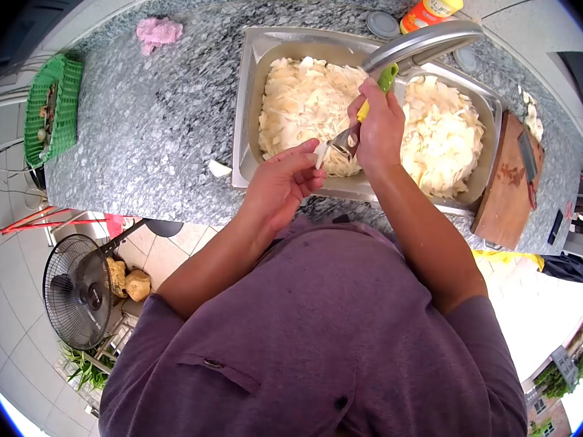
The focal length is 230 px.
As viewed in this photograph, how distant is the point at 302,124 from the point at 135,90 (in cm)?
47.9

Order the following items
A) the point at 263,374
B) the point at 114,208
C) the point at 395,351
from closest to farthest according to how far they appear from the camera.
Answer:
the point at 263,374 → the point at 395,351 → the point at 114,208

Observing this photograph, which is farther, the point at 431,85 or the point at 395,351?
the point at 431,85

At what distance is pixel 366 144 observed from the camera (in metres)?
0.279

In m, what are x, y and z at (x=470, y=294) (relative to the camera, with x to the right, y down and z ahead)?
(0.247, 0.103, 0.223)

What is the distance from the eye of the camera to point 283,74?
51.5cm

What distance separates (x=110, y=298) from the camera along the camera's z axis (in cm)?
71.0

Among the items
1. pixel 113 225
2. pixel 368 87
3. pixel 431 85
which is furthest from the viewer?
pixel 113 225

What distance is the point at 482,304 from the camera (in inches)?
7.57

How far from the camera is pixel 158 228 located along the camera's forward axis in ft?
4.590

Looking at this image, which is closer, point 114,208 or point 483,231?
point 483,231

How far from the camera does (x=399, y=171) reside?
0.271 meters

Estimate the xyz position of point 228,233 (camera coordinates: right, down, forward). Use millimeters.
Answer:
(-85, 20, 295)

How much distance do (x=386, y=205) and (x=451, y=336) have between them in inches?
7.69

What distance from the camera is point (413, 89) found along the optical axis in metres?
0.459

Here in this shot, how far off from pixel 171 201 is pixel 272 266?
40.0cm

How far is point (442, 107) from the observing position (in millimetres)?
433

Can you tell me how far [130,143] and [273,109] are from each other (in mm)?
413

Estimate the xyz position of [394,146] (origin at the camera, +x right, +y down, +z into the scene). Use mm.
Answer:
(135, -97, 264)

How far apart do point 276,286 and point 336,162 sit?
0.407 m

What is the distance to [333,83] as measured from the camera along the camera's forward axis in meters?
0.523

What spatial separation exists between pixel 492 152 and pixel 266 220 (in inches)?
27.65

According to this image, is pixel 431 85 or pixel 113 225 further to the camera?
pixel 113 225
